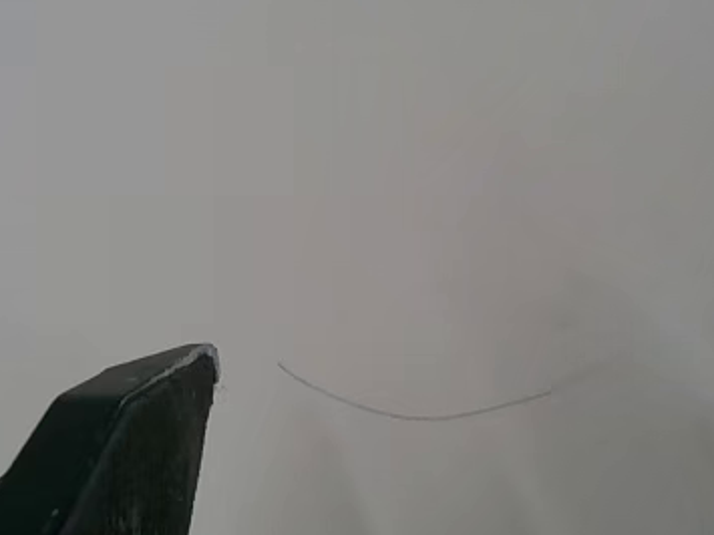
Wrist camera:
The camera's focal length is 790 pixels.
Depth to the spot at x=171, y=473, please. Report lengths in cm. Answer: 8.5
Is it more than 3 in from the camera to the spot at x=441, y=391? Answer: yes
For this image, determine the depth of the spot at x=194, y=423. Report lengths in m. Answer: 0.094
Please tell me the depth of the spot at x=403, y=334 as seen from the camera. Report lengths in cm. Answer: 15.2
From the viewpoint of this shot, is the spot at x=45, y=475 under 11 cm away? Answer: yes
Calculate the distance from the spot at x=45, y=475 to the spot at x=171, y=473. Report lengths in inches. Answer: 0.8
